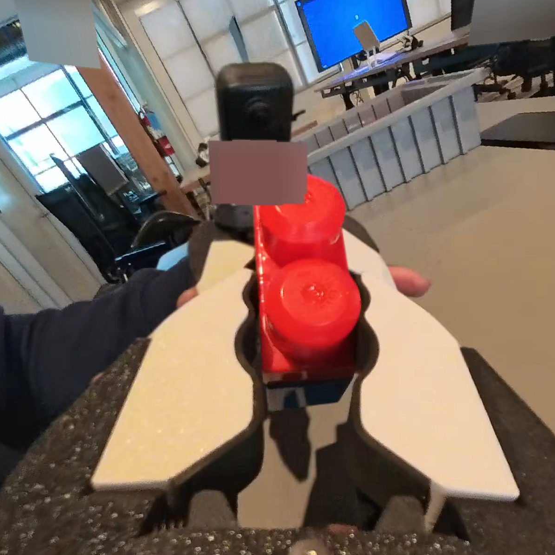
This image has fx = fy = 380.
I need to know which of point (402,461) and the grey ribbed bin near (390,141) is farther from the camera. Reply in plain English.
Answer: Probably the grey ribbed bin near (390,141).
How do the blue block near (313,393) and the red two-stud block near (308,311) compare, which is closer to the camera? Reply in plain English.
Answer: Pretty sure it's the red two-stud block.
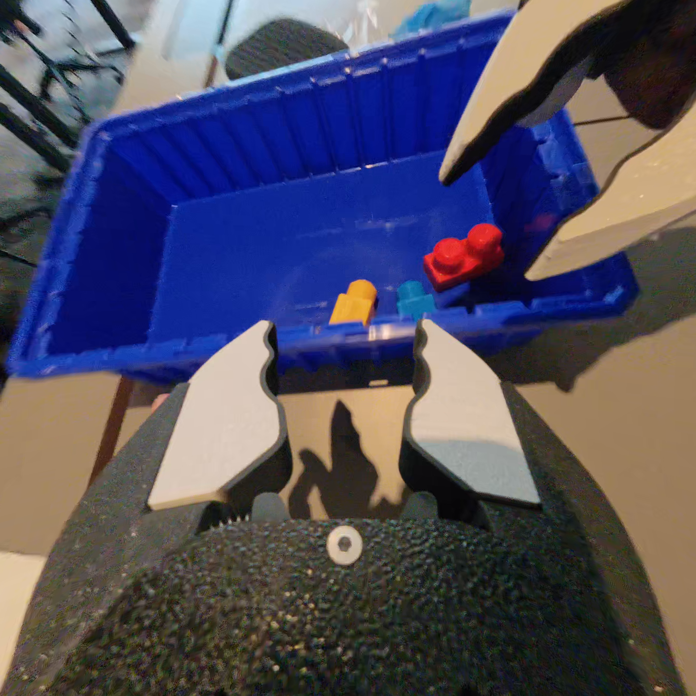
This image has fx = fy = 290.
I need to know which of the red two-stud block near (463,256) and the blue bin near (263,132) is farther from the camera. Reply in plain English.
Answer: Probably the blue bin.
